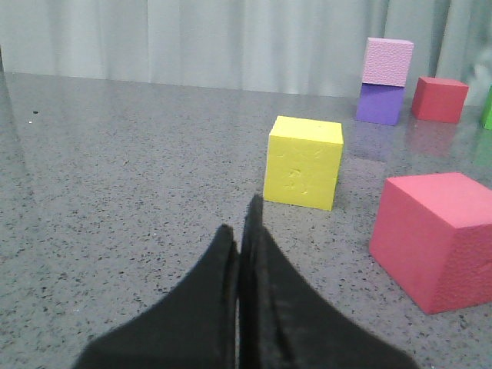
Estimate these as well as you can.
Prompt: How far back from the lens is the block @ 431,241 in inches? Digits only.
Response: 8.3

Prompt: How long is it, the yellow cube in inches? Digits only.
Response: 3.2

Prompt: Would you say the yellow cube is wider than 3 inches? Yes or no?
Response: no

Prompt: What's the as-the-crow-flies distance from the yellow cube @ 304,146 to the block @ 431,241 in inches? Digits only.
Response: 4.9

